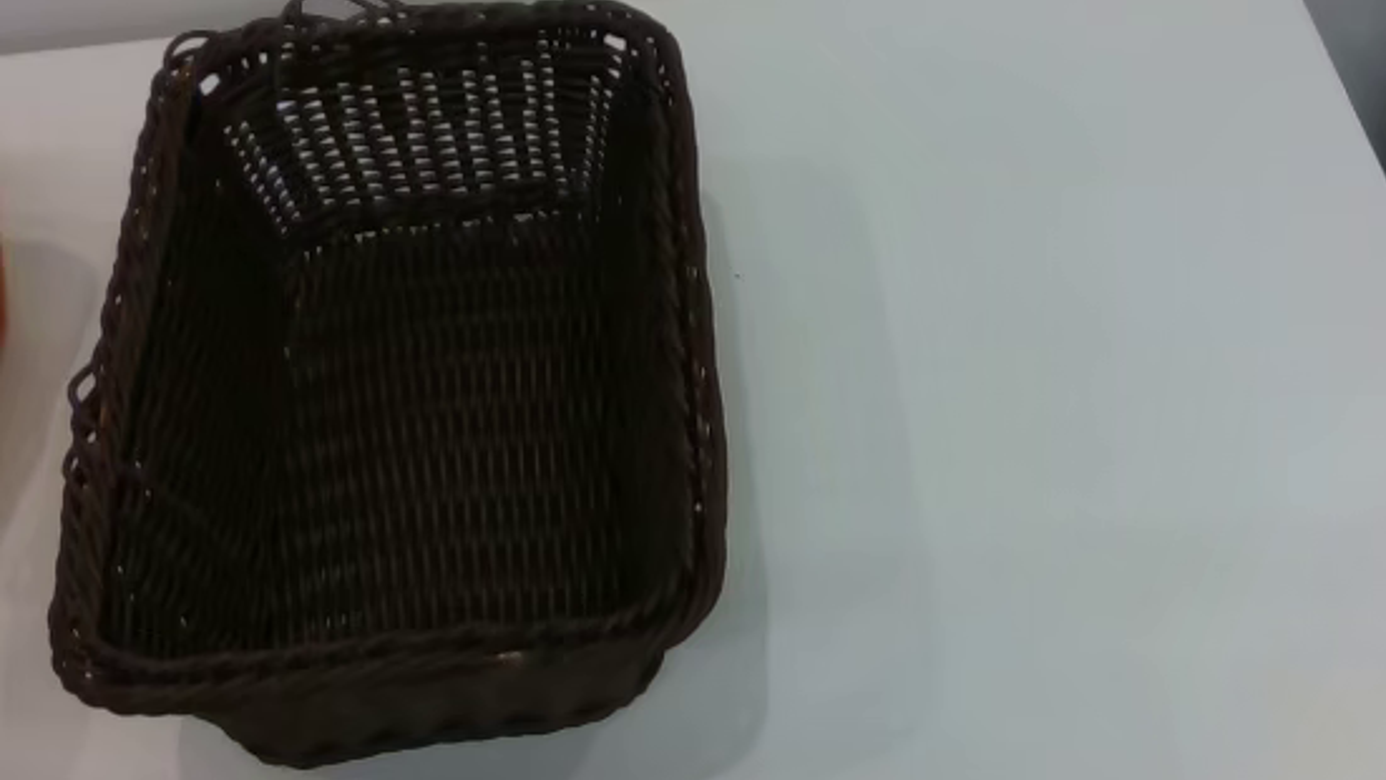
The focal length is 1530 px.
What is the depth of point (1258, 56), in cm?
68.0
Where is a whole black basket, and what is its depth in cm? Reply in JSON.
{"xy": [406, 368], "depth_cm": 59.1}
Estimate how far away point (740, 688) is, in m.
0.517
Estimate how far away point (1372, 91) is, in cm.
86.9
